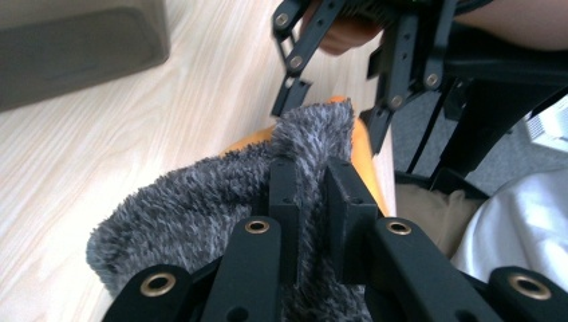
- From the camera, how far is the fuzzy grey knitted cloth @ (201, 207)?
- 11.2 cm
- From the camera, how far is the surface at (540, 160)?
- 121.5 cm
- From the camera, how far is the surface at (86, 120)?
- 26.4 cm
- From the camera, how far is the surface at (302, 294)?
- 9.5 cm
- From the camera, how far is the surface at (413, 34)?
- 14.7 cm
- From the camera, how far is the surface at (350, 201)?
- 7.8 cm
